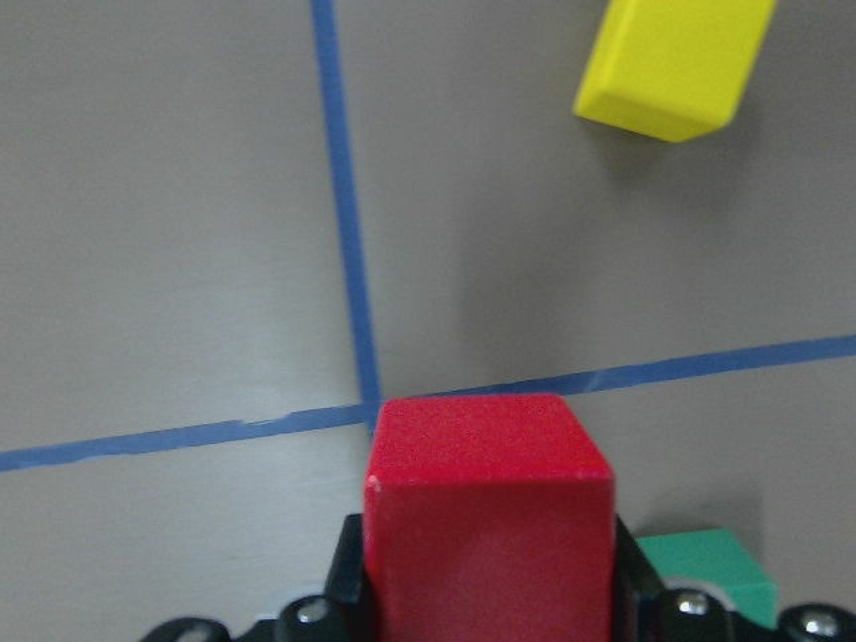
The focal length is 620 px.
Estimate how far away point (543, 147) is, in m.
0.273
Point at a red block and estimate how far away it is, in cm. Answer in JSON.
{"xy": [488, 522], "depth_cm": 12.3}
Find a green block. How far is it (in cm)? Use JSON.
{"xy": [709, 555], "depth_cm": 27.6}
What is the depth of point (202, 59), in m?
0.271
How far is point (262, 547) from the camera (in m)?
0.306
